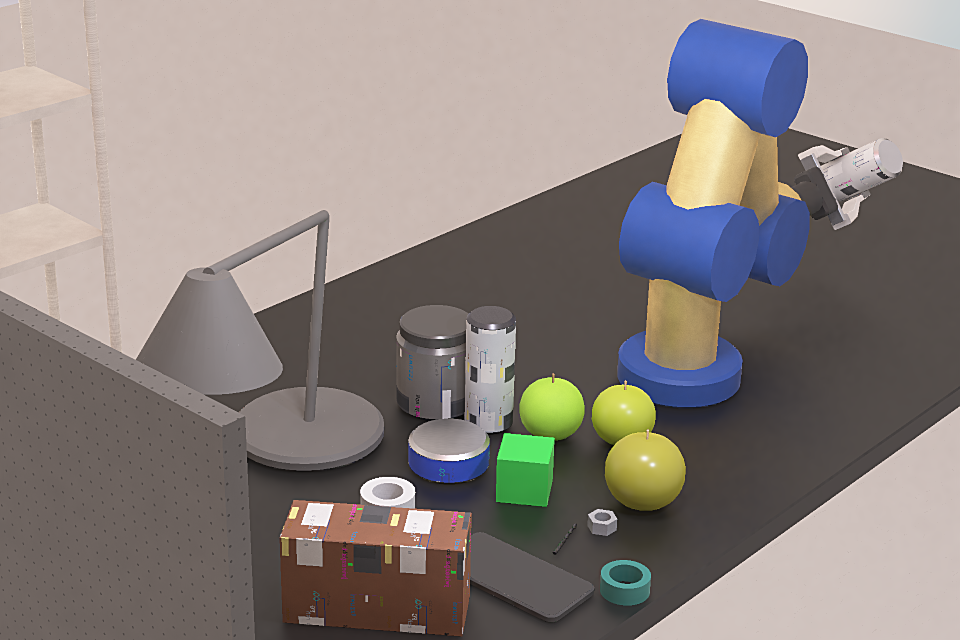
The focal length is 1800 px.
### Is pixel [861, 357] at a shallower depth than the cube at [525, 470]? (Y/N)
N.

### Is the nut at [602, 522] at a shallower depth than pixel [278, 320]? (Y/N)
Y.

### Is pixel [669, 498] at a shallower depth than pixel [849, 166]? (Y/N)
Y.

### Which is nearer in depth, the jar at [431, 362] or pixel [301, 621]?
pixel [301, 621]

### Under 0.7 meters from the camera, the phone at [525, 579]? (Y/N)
N.

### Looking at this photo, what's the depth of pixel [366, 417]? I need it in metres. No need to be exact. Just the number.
2.0

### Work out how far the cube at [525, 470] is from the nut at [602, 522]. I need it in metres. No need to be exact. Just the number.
0.1

